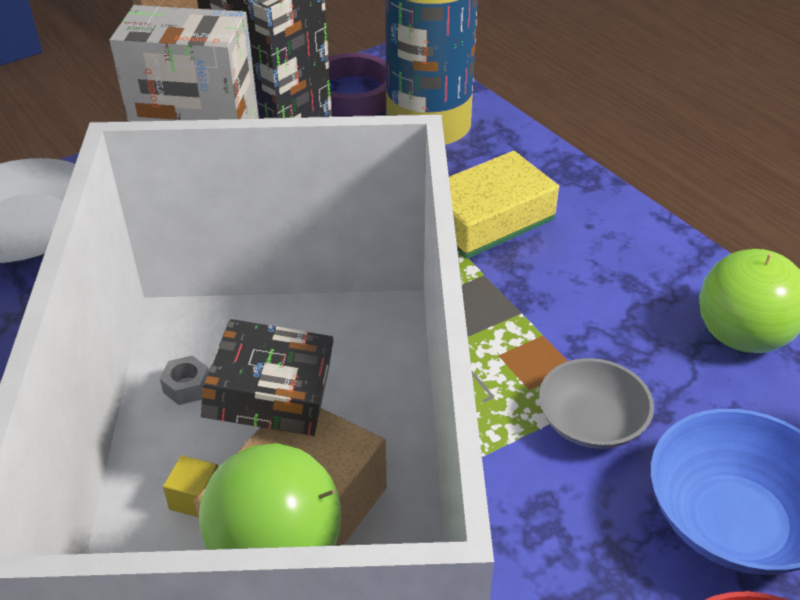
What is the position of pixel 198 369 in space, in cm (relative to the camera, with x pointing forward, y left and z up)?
(76.1, 15.4, -5.3)

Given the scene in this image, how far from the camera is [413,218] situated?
0.796m

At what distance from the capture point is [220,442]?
732 mm

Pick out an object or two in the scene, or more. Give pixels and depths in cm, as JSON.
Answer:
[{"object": "sponge", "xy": [499, 202], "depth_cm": 87.8}]

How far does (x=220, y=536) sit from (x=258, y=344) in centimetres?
17.8

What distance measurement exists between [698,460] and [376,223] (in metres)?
0.303

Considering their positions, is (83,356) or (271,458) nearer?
(271,458)

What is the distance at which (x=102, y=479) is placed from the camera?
2.314ft

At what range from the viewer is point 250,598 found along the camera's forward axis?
483 millimetres

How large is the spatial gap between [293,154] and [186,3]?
5.242ft

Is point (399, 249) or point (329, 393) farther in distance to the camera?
point (399, 249)

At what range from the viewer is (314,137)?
2.429 ft

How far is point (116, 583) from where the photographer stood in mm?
469

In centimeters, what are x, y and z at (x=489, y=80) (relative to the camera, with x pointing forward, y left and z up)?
(226.5, -20.3, 49.8)

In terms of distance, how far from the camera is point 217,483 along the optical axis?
1.809 ft

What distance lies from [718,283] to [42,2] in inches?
88.52

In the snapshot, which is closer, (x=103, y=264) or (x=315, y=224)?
(x=103, y=264)

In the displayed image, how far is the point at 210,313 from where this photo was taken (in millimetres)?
830
